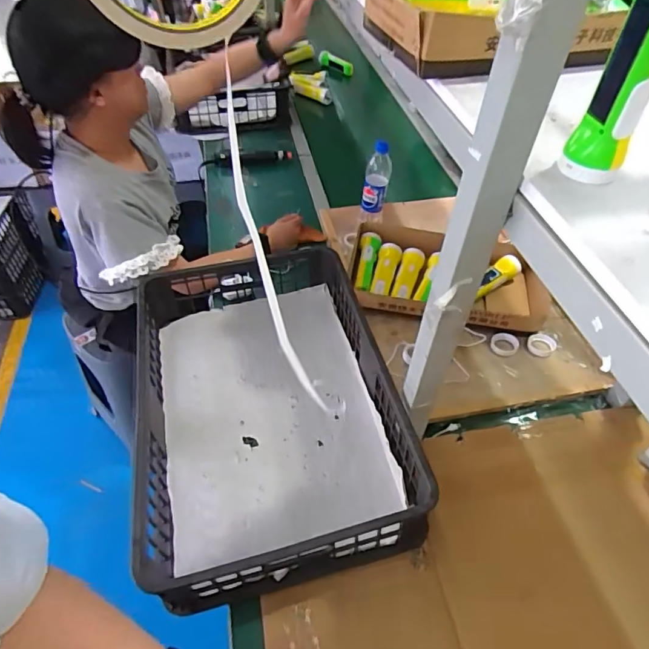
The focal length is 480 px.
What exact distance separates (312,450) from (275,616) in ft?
0.808

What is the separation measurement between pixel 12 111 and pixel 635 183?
3.266 feet

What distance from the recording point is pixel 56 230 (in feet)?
7.595

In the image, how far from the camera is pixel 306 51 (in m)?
2.123

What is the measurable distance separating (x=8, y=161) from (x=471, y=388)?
178.1 centimetres

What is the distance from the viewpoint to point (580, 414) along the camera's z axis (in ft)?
2.892

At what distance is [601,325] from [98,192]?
0.863m

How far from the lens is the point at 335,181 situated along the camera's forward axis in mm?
2154

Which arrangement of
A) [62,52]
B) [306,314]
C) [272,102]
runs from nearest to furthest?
[62,52]
[306,314]
[272,102]

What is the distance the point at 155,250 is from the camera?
0.971 m

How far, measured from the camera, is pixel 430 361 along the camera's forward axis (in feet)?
2.096

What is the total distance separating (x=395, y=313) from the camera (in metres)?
1.018

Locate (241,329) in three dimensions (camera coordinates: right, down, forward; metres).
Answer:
(-0.176, 0.010, 1.012)

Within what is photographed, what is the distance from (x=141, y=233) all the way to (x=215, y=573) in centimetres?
66.3

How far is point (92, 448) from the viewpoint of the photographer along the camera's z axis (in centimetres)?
168.1

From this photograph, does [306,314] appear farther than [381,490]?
Yes

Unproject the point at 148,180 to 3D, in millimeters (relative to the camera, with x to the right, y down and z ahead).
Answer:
(-373, -303, 1012)

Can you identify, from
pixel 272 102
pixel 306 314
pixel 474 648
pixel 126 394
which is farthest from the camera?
pixel 272 102

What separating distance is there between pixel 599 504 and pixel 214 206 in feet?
3.695

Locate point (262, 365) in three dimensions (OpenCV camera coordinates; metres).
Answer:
(-0.122, 0.081, 0.942)

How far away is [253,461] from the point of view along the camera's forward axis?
0.807 metres

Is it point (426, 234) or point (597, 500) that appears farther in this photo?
point (426, 234)

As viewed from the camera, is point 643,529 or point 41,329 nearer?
point 643,529
